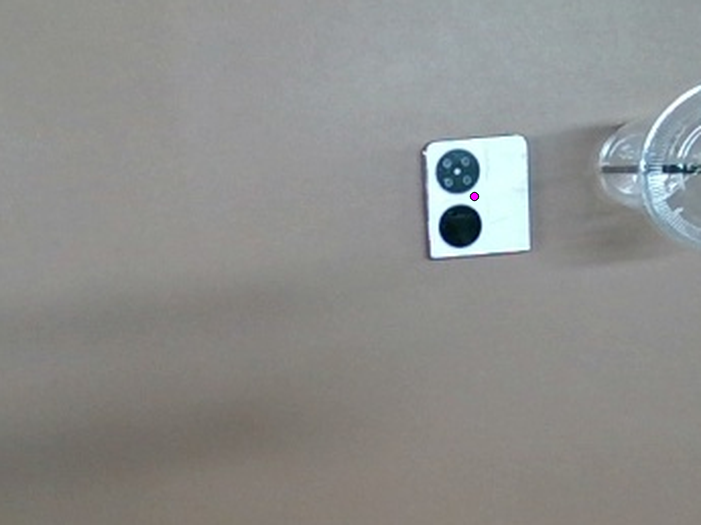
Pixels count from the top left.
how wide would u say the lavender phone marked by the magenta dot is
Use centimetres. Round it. 8cm
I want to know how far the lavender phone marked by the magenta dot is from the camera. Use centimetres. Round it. 58cm
